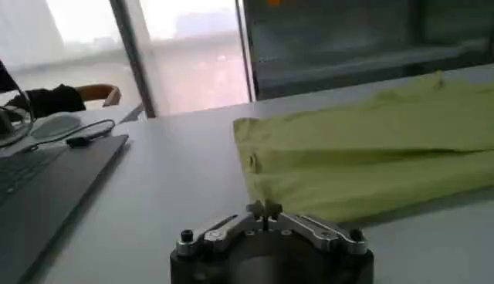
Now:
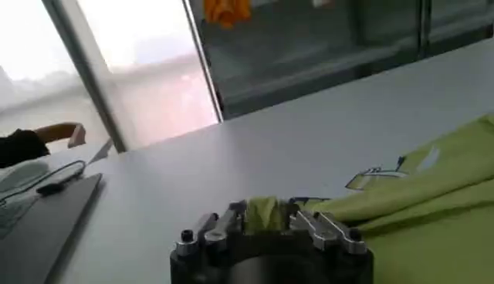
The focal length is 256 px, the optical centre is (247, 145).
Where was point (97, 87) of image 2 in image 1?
[137, 53]
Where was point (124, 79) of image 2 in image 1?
[163, 49]
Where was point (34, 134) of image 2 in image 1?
[74, 91]
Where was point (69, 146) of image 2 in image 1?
[103, 105]
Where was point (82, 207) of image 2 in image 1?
[105, 165]
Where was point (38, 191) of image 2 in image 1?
[67, 142]
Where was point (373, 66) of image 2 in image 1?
[426, 68]
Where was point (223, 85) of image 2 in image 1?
[261, 66]
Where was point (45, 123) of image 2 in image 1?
[87, 82]
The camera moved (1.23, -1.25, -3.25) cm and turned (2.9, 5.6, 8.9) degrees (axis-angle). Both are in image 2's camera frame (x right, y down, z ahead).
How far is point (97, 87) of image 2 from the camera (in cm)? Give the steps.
Match in image 1: (137, 53)
Lens distortion: small
With the camera's turn undone = (137, 53) rotated by (-2.9, -5.6, -8.9) degrees = (95, 84)
Shift in y = 84 − 87 = -3 px, too small to triangulate
Depth by eye ≈ 157.6 cm
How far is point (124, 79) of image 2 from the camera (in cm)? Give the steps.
Match in image 1: (163, 49)
Lens distortion: small
With the camera's turn undone = (163, 49) rotated by (-2.9, -5.6, -8.9) degrees = (123, 76)
Shift in y = 76 − 79 = -3 px, too small to triangulate
Depth by eye ≈ 158.4 cm
